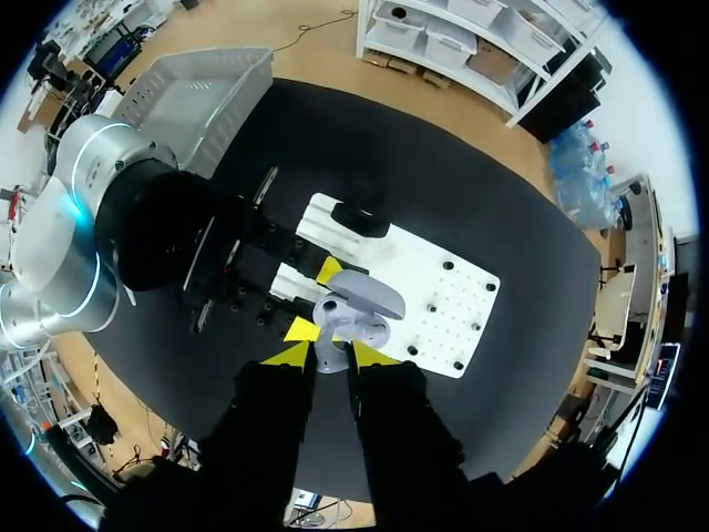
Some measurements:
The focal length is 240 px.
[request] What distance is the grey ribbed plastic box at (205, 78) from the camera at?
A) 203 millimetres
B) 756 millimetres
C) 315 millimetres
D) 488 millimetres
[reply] C
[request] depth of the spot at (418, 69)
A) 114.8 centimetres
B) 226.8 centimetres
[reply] A
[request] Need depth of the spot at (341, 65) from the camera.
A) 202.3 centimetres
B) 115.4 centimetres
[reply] B
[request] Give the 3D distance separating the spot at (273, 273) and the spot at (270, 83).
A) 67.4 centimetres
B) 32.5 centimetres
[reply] B
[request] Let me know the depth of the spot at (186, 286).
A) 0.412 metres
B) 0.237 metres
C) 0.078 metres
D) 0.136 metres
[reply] D
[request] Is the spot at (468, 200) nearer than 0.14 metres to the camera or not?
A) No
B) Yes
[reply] A
